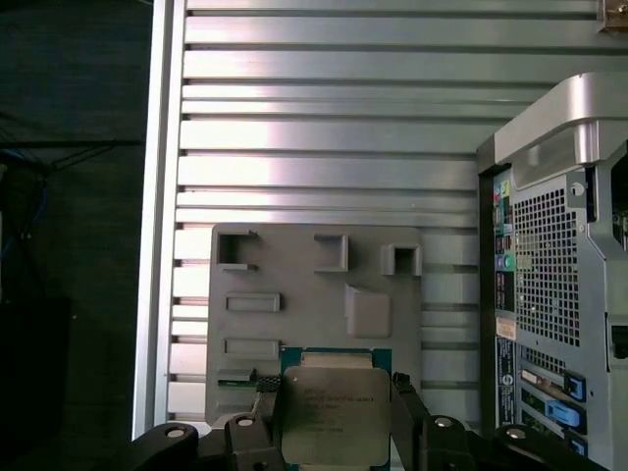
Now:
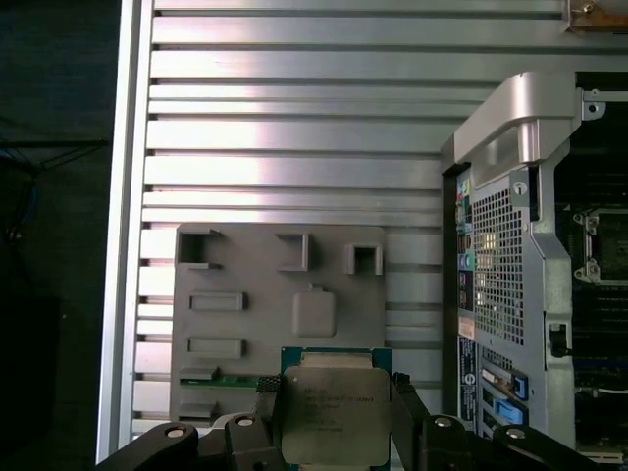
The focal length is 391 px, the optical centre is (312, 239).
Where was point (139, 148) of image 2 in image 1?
[173, 148]
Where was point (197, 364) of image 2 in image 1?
[233, 365]
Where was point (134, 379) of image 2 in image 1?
[169, 380]
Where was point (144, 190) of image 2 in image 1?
[178, 191]
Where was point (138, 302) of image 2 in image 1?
[172, 303]
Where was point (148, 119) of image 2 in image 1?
[181, 119]
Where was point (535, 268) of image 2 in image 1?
[594, 269]
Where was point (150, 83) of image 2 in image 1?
[183, 83]
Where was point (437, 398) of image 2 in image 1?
[474, 399]
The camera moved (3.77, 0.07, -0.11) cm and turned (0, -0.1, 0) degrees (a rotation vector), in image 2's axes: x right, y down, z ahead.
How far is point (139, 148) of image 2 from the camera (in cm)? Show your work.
In image 1: (173, 148)
Lens distortion: small
Corrected for the turn = (173, 148) rotated by (0, 0.1, 0) degrees = (174, 148)
Shift in x = 174 − 139 = 35 px
Pixels from centre = 174 − 312 = -138 px
Depth = (focal length × move right − pixels from centre × move ahead) / shift = (391 × 3.77 − (-138) × (-0.11)) / 35 = (1474.07 − 15.18) / 35 = 1458.89 / 35 = 41.7 cm
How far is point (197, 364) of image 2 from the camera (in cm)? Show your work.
In image 1: (233, 365)
Lens distortion: small
Corrected for the turn = (233, 365) rotated by (0, 0.1, 0) degrees = (234, 365)
Shift in x = 234 − 197 = 37 px
Pixels from centre = 234 − 312 = -78 px
Depth = (focal length × move right − pixels from centre × move ahead) / shift = (391 × 3.77 − (-78) × (-0.11)) / 37 = (1474.07 − 8.58) / 37 = 1465.49 / 37 = 39.6 cm
